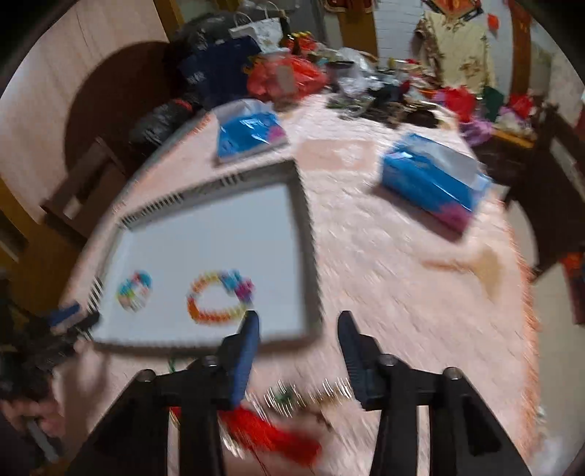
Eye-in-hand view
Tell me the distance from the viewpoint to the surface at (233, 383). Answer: Approximately 7.0 centimetres.
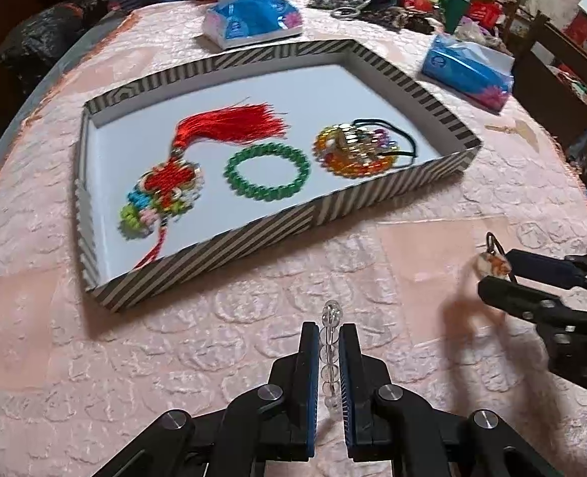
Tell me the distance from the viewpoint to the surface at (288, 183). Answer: Approximately 23.8 centimetres.
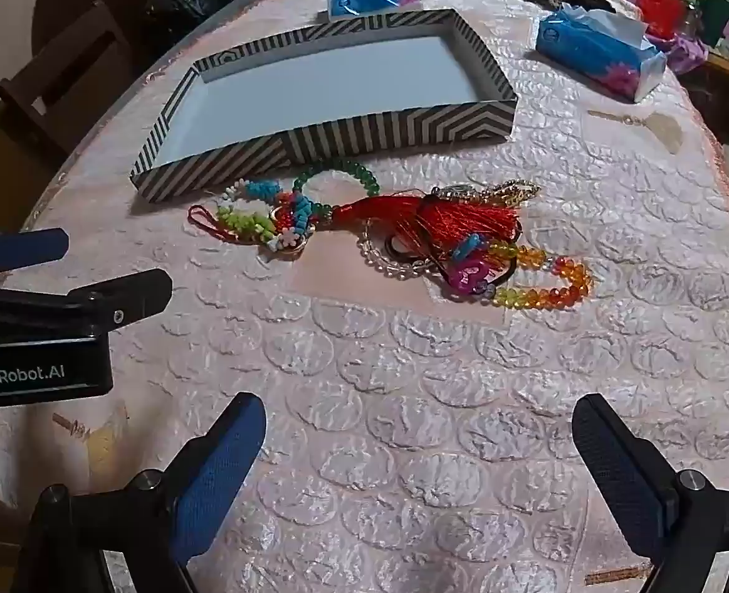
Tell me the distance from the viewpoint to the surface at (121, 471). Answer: Approximately 19.9 centimetres.
